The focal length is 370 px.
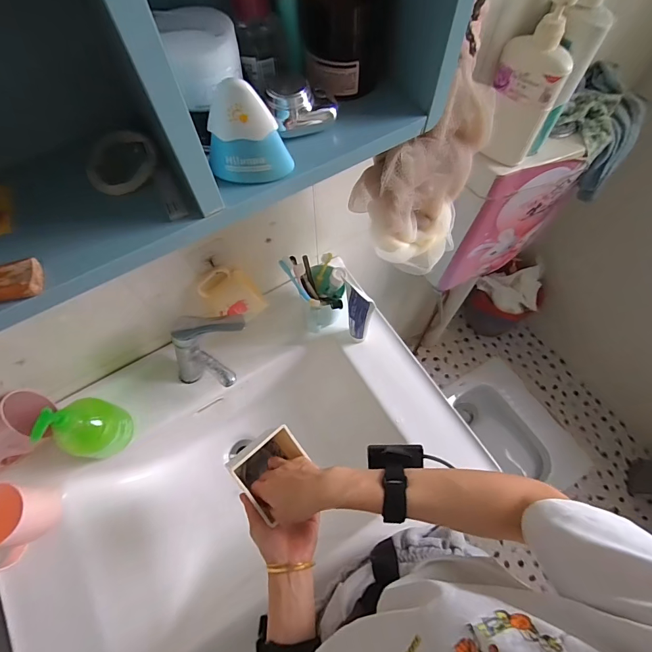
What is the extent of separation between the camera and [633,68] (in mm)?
930

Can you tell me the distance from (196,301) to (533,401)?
1349mm

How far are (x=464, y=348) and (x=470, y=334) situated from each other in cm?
7.0

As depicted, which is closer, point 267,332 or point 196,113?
point 196,113

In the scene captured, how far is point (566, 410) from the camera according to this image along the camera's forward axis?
1.419 meters

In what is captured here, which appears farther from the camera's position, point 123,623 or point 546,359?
point 546,359

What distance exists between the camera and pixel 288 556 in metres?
0.444

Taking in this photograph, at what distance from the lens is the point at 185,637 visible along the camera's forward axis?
530mm

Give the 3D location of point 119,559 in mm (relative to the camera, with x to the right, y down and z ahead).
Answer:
(-321, 363, 581)

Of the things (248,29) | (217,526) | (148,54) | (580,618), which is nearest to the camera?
(148,54)

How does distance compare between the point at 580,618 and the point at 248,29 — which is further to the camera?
the point at 248,29

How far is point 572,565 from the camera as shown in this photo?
30.9 centimetres

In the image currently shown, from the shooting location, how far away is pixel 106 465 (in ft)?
2.114

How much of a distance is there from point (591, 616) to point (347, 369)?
48.3cm

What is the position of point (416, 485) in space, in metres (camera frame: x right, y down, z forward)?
(0.098, 0.172, 0.404)

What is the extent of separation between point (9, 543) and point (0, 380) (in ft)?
0.720

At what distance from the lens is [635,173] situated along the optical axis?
1.079 metres

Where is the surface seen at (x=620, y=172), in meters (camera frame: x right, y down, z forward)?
(0.884, -0.460, 1.122)

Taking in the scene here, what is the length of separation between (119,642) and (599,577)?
58.3 cm

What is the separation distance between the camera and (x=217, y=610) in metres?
0.564

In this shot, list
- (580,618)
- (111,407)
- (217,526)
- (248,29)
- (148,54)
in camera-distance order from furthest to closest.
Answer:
(217,526)
(111,407)
(248,29)
(580,618)
(148,54)

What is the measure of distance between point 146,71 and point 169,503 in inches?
26.64

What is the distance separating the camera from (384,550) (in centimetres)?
47.8
